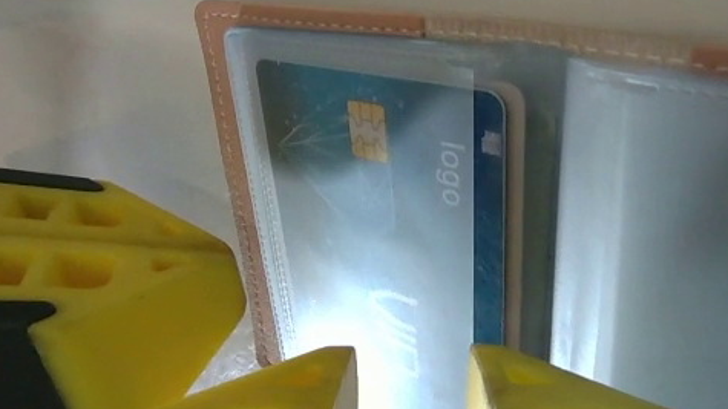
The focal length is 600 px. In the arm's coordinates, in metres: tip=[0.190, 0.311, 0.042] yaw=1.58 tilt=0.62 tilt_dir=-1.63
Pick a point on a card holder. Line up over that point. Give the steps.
Card holder: pixel (552, 62)
Where the gripper would land: (477, 310)
Error right in the picture ≈ 0.006 m
Error up in the picture ≈ 0.045 m
Picture right, in the arm's axes = (cos(yaw), sin(yaw)) = (cos(1.58), sin(1.58)) = (-0.009, 1.000)
Picture up, in the arm's axes = (-sin(yaw), cos(yaw)) = (-1.000, -0.009)
Move = error right · picture right + error up · picture up = 0.006 · (-0.009, 1.000) + 0.045 · (-1.000, -0.009) = (-0.045, 0.006) m
New position = tip + move = (0.190, 0.311) + (-0.045, 0.006) = (0.145, 0.317) m
Distance to move = √((-0.045)² + 0.006²) = 0.045 m
Already lined up (within 0.02 m)? 0.045 ≥ 0.02, so no
